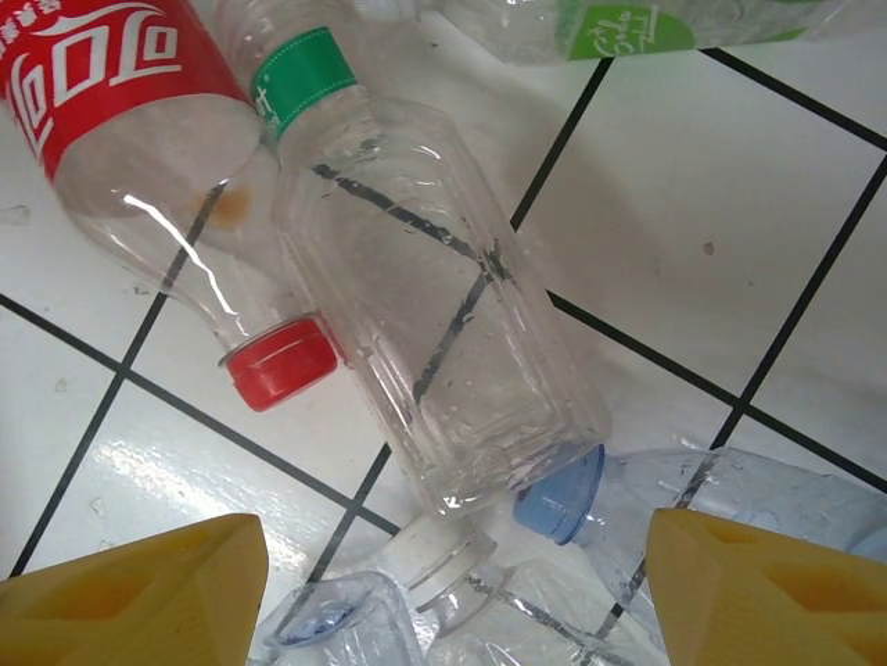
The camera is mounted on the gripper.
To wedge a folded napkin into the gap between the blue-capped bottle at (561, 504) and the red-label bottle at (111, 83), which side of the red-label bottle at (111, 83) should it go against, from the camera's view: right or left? right
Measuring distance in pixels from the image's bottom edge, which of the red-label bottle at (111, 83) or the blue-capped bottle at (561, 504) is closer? the blue-capped bottle
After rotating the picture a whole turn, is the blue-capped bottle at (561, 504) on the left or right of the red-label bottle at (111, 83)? right
